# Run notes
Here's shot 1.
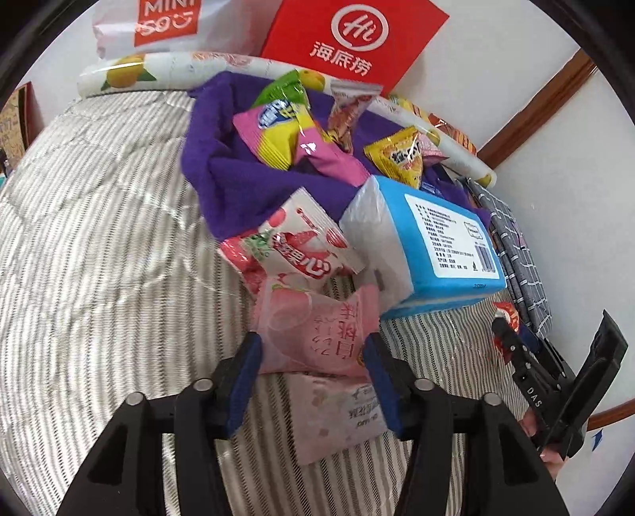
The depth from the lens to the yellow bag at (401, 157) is 23.8 cm.
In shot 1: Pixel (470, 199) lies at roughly 37.3 cm from the camera.
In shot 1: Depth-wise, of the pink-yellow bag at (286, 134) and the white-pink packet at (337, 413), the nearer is the white-pink packet.
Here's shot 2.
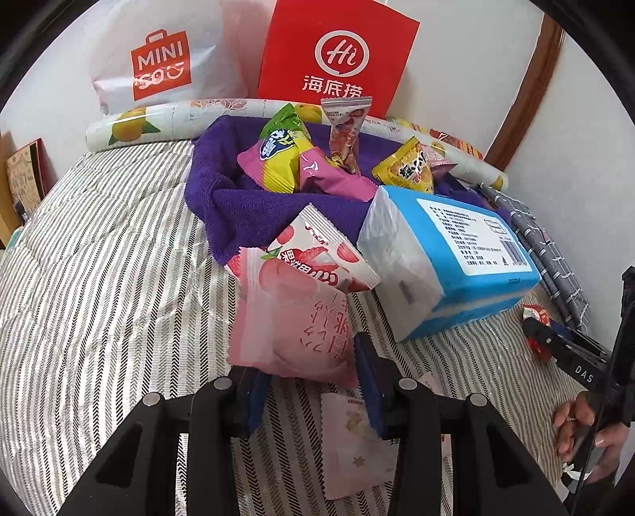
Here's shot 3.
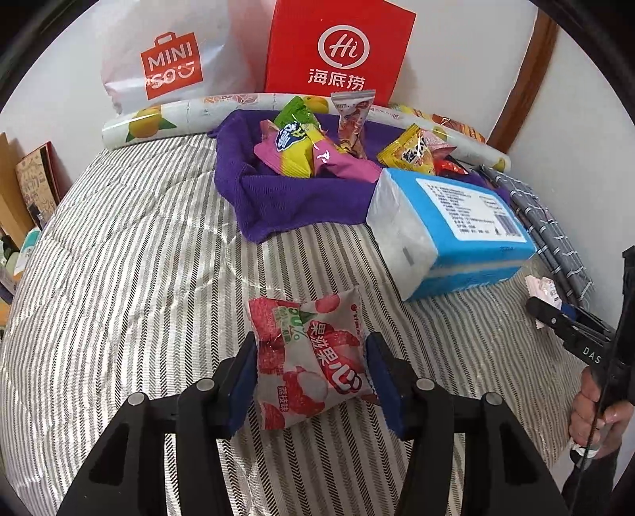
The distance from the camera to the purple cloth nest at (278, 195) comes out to 16.9 cm.
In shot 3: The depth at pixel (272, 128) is 22.2 cm.
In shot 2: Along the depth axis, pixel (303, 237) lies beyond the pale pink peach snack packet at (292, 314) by 4.5 cm.
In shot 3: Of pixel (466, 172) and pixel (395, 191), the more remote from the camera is pixel (466, 172).
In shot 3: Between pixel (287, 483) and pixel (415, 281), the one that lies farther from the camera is pixel (415, 281).
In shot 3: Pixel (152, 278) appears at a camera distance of 14.5 cm.
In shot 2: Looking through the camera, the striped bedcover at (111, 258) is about 13.1 cm away.
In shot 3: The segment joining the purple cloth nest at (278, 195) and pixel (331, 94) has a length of 10.1 cm.
